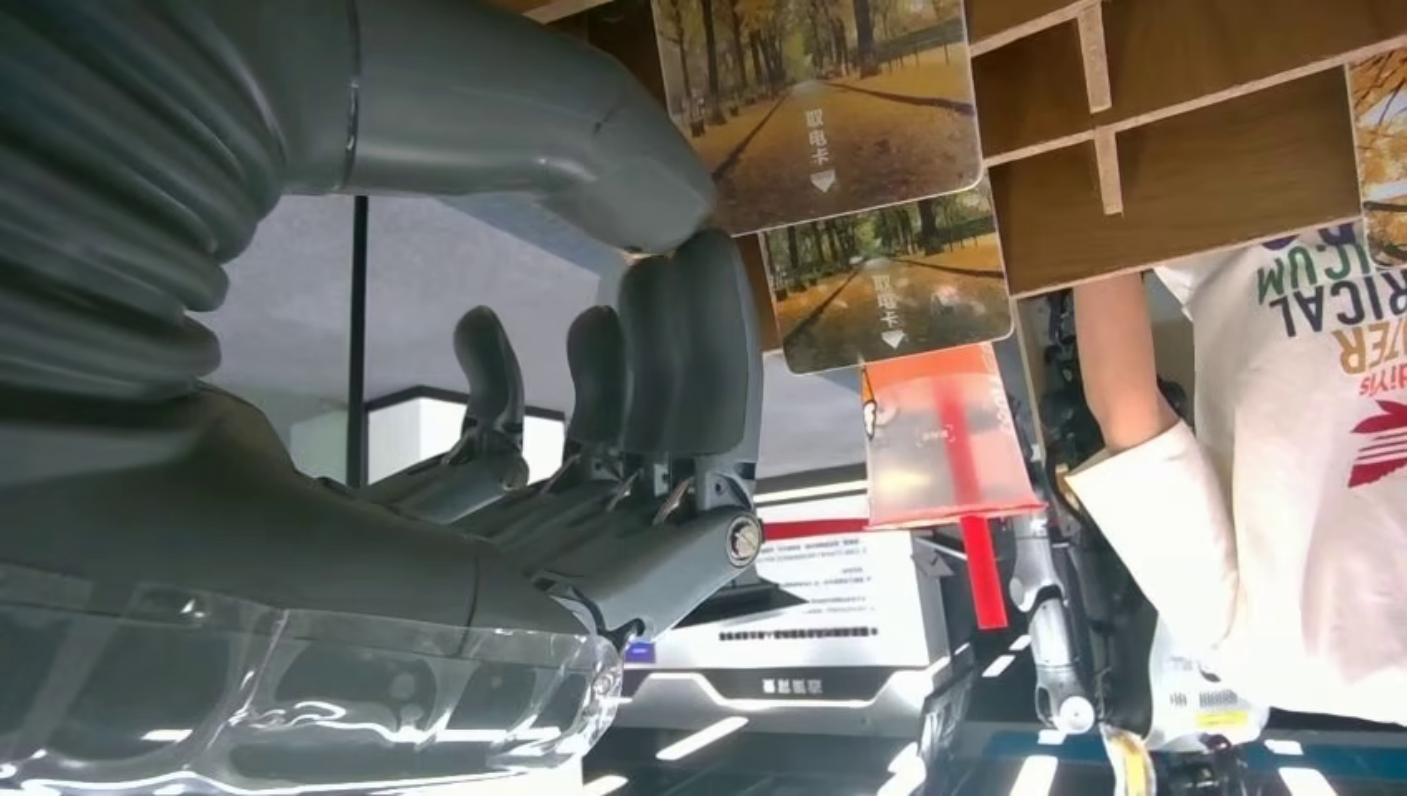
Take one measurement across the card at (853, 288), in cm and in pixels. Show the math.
True size ≈ 5.3 cm
Edges: (773, 304), (1001, 259)
Size in pixels = √((1001 - 773)² + (304 - 259)²) = 232 px
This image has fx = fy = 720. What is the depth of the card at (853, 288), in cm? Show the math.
Distance from the camera = focal length × true size / size in pixels = 720 × 5.3 / 232 = 16.4 cm
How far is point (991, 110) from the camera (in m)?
0.136
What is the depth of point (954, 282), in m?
0.161
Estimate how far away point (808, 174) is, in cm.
13.0
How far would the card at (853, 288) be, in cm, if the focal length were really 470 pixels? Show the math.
Distance from the camera = focal length × true size / size in pixels = 470 × 5.3 / 232 = 10.7 cm
